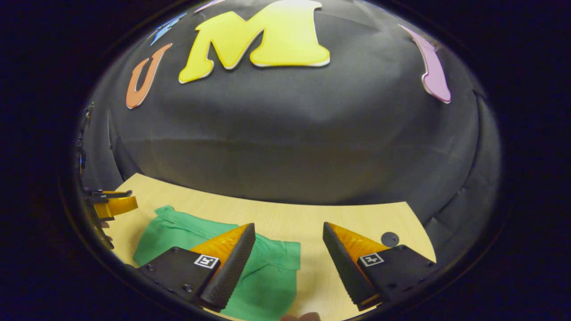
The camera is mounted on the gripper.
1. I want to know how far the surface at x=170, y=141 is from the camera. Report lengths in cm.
Around 30 cm.
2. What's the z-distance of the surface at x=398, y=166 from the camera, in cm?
The surface at x=398, y=166 sits about 28 cm away.
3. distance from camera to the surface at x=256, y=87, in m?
Close to 0.23 m.
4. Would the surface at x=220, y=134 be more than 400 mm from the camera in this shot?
nope
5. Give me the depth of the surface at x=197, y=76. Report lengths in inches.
Roughly 9 in from the viewpoint.
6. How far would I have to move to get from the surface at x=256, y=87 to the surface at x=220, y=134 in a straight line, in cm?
Roughly 14 cm.
